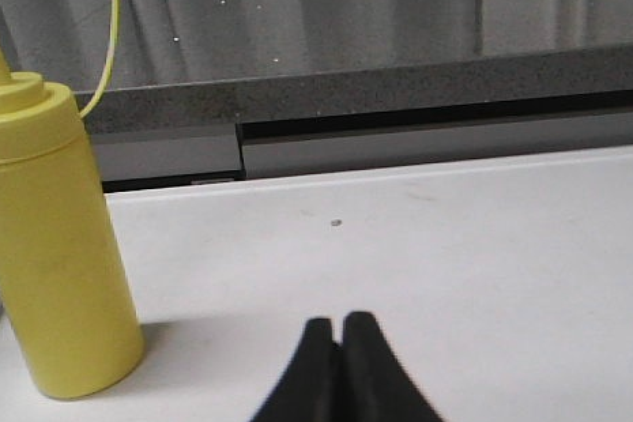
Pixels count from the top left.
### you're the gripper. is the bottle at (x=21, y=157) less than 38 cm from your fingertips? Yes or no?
yes

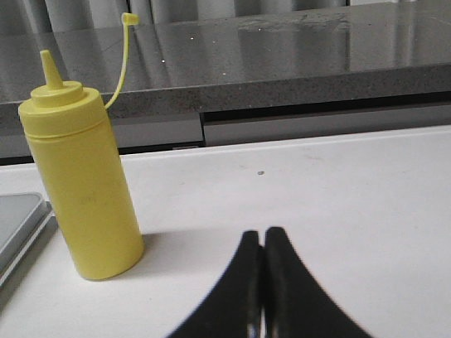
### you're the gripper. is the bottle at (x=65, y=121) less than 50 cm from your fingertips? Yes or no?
yes

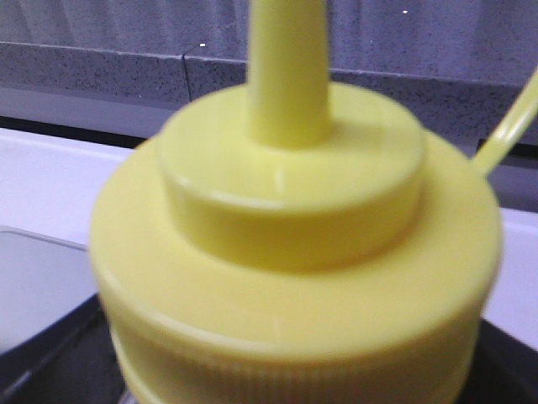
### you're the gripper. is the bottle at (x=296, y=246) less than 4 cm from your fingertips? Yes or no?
no

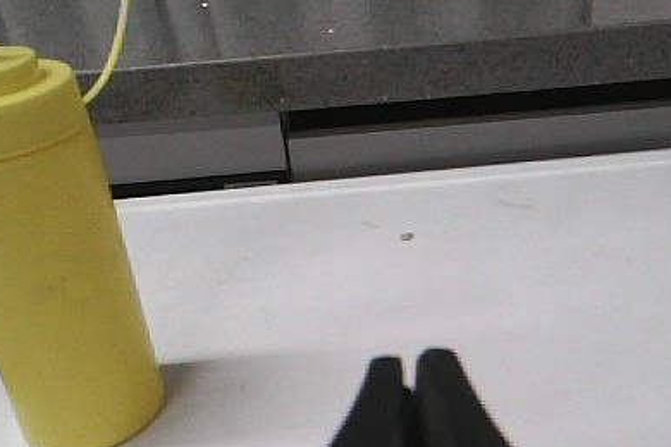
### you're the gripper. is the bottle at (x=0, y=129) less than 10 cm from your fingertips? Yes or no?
no

